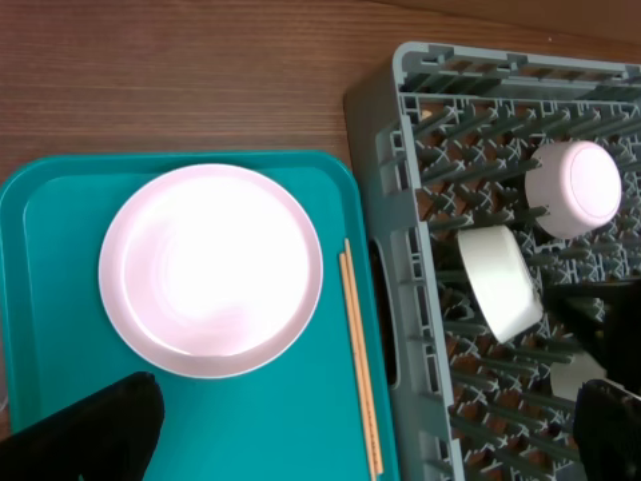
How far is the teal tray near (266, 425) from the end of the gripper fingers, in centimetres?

Measured from the fingertips, the teal tray near (266, 425) is 34.7 cm away.

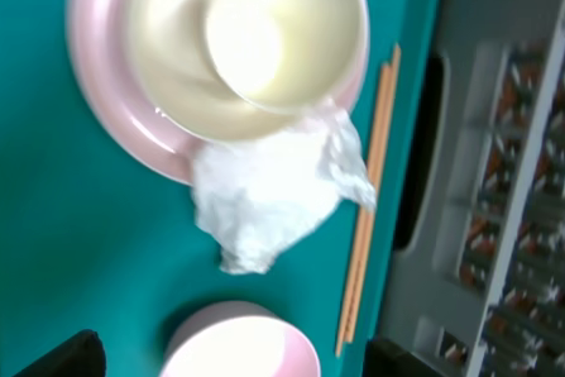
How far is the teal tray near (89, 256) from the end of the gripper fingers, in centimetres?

Measured from the fingertips, the teal tray near (89, 256) is 21.3 cm away.

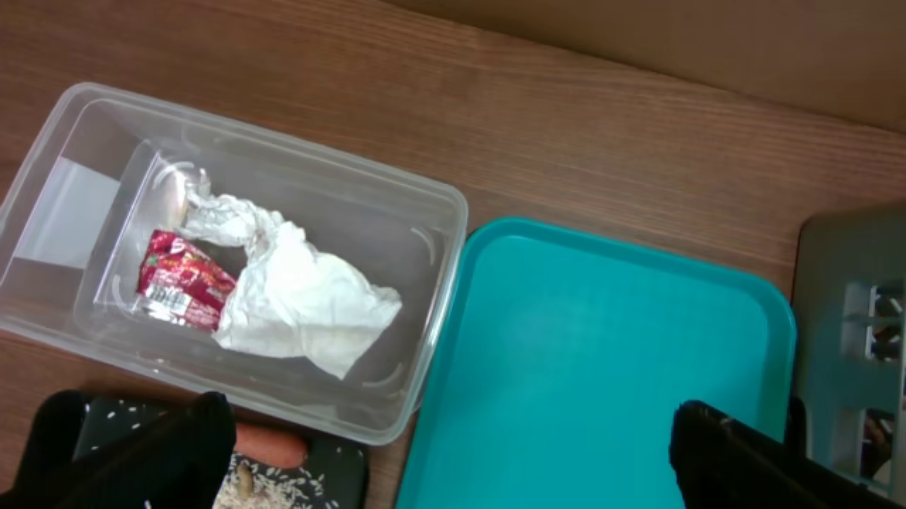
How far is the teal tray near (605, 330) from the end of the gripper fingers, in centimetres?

Measured from the fingertips, the teal tray near (605, 330) is 34.7 cm away.

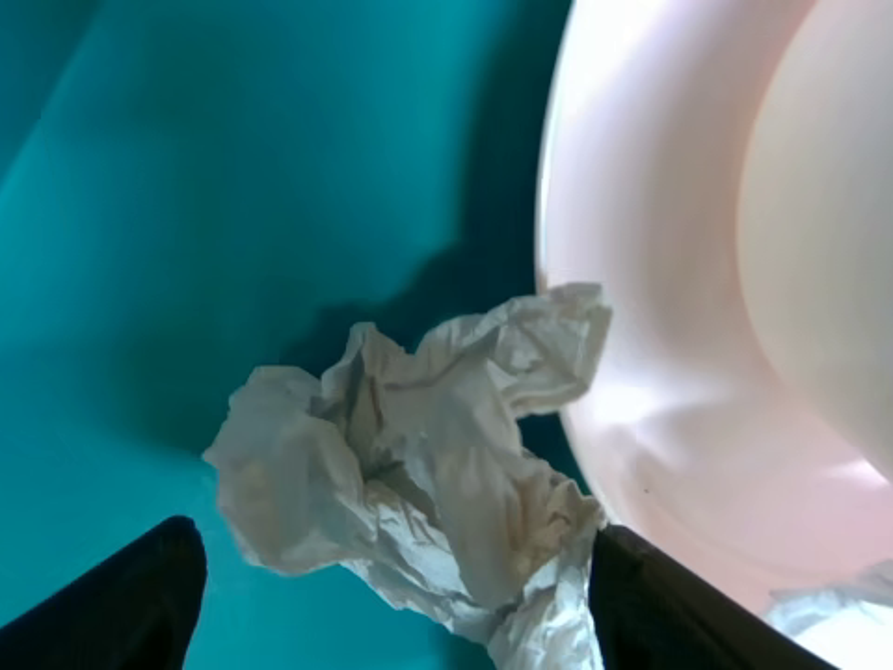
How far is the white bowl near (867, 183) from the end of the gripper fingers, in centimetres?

Measured from the fingertips, the white bowl near (867, 183) is 8.0 cm away.

